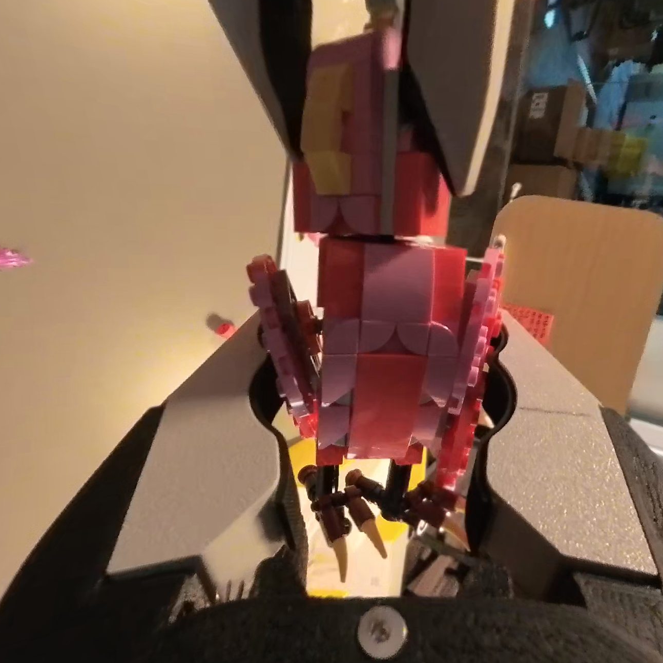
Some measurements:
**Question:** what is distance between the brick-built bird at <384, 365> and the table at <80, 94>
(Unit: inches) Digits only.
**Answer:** 13.1

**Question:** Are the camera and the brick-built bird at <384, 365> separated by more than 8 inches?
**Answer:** no

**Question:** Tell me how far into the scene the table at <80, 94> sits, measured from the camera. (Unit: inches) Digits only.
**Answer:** 12.4

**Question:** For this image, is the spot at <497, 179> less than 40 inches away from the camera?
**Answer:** no

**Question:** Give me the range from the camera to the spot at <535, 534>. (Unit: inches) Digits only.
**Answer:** 2.3

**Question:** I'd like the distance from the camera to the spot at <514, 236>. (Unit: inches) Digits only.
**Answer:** 22.1

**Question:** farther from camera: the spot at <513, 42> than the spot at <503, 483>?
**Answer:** yes

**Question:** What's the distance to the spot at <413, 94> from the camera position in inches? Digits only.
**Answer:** 3.0

